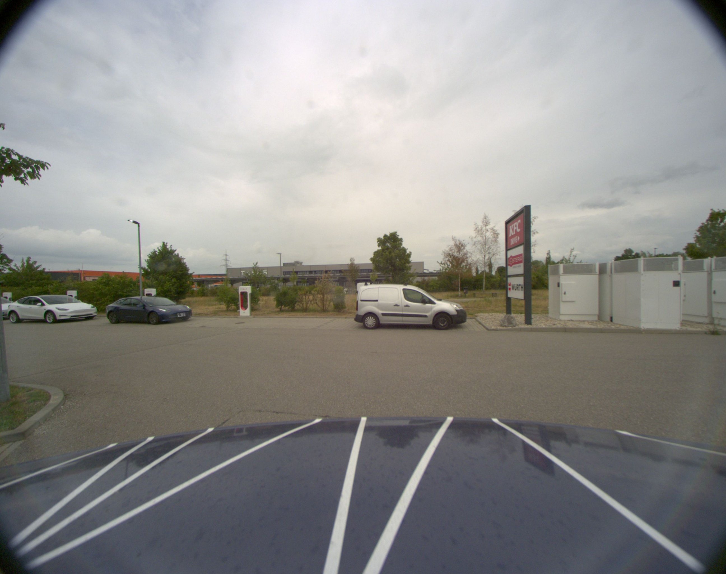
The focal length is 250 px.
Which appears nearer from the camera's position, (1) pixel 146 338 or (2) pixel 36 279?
(1) pixel 146 338

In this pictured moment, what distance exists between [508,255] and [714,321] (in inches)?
258

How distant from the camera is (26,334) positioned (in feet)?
36.9

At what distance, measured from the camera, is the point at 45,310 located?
14.8 m

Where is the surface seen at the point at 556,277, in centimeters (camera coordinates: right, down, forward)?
(791, -52, 1050)

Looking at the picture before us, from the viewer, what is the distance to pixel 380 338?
8.94 m

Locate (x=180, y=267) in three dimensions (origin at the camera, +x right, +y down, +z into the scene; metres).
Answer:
(-16.53, -2.02, 22.92)

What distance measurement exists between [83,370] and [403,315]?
878cm

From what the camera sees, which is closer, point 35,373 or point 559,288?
point 35,373

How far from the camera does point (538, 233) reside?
26.2 m

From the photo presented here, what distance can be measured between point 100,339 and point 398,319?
11.3 metres

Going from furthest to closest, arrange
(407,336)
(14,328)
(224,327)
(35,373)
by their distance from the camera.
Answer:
(14,328)
(224,327)
(407,336)
(35,373)

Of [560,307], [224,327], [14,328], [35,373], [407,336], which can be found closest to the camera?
[35,373]

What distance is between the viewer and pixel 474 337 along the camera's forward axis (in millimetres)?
8678

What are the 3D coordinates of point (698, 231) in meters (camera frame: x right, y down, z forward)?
(22.32, -3.85, 17.02)

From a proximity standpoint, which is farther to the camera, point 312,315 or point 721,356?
point 312,315

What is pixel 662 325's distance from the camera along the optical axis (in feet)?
26.0

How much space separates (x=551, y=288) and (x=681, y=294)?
350 cm

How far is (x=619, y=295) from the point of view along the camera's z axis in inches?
352

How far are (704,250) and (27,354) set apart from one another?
109 ft

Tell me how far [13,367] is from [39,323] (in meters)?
15.2

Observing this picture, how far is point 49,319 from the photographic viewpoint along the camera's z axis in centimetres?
1478

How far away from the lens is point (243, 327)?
12.1 metres
